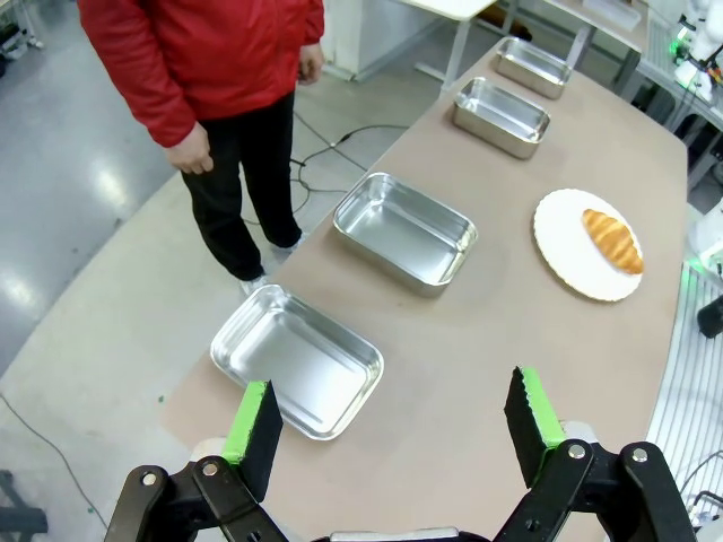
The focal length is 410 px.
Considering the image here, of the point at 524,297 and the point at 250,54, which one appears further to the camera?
the point at 250,54

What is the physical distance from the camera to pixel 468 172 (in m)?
0.686

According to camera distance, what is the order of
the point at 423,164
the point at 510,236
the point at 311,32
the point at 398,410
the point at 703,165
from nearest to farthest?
the point at 398,410
the point at 510,236
the point at 423,164
the point at 311,32
the point at 703,165

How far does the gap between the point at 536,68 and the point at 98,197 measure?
190.1 cm

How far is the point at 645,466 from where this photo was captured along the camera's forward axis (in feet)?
0.251

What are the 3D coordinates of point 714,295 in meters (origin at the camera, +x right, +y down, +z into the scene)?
(0.903, 0.047, 0.771)

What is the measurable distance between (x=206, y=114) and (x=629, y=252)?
82.6 cm

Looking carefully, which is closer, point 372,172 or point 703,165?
point 372,172

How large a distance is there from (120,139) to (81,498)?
5.752ft

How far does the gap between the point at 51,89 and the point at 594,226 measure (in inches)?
127.16

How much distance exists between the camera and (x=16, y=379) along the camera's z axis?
1254mm

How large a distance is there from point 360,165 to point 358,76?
70.1 centimetres

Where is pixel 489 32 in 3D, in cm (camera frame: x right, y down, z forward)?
(96.2, -184.7, 261.1)

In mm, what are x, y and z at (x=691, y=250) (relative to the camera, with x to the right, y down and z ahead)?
(873, -71, 835)

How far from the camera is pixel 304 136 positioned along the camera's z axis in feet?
6.300

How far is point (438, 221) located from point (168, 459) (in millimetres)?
1218

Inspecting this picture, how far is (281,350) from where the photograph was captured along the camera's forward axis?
51.3 cm

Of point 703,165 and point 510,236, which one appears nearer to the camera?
point 510,236

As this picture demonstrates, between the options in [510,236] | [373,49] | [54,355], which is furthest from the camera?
[373,49]

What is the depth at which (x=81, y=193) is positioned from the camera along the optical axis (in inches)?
66.48

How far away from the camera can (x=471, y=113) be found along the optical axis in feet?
2.278

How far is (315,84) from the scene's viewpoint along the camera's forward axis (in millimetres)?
2127

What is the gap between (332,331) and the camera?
1.618ft
